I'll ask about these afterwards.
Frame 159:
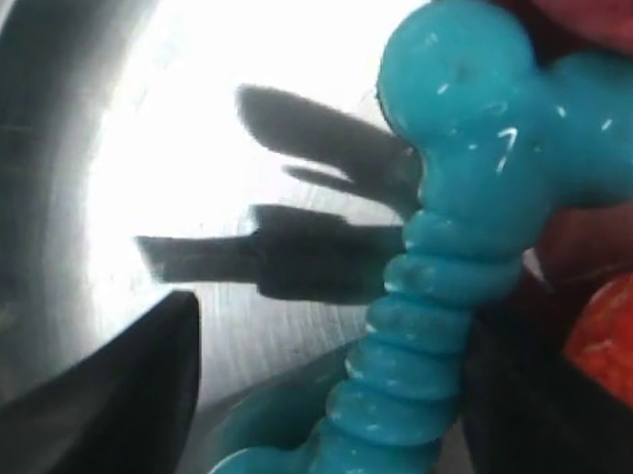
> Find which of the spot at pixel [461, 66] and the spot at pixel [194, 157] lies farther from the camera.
the spot at pixel [194, 157]
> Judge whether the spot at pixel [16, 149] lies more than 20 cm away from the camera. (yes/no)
no
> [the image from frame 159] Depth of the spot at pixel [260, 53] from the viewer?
14.2 cm
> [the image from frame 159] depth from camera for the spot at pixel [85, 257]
15.1 cm
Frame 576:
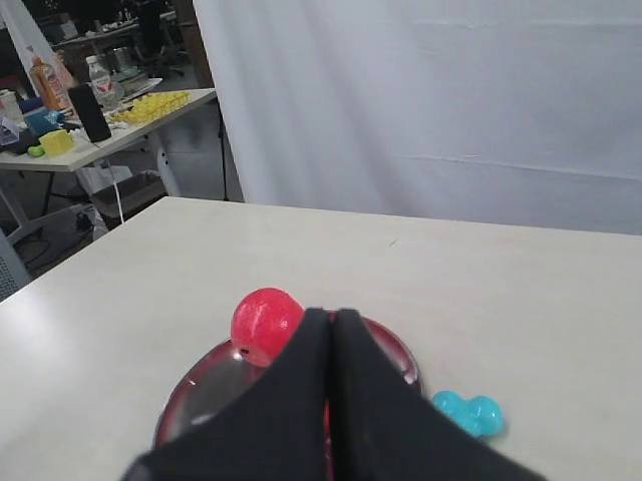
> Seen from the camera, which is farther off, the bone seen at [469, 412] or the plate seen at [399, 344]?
the plate
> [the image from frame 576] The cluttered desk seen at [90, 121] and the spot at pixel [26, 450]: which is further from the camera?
the cluttered desk seen at [90, 121]
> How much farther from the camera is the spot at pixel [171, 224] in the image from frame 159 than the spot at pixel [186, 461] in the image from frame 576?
9.5 cm
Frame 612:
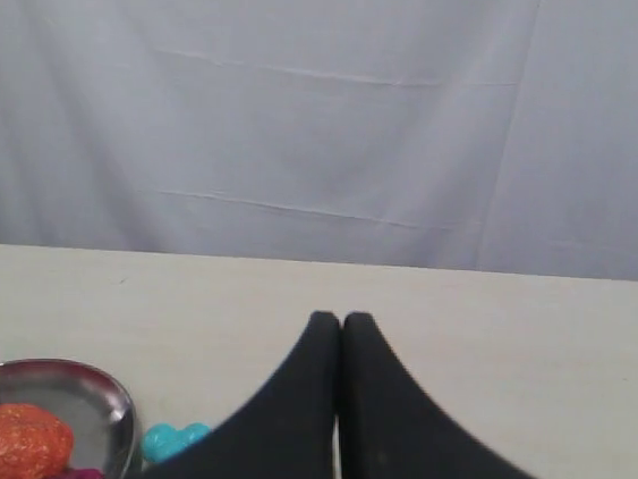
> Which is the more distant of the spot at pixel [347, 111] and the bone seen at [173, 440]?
the spot at pixel [347, 111]
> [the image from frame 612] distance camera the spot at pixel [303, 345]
10.0 cm
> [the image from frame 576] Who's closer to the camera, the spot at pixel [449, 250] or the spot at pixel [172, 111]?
the spot at pixel [449, 250]
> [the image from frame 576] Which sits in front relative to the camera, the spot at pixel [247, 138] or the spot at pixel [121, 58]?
the spot at pixel [247, 138]
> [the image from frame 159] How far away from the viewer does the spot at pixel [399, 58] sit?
12.5 cm
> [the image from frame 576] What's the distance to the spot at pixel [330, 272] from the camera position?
67.4 cm
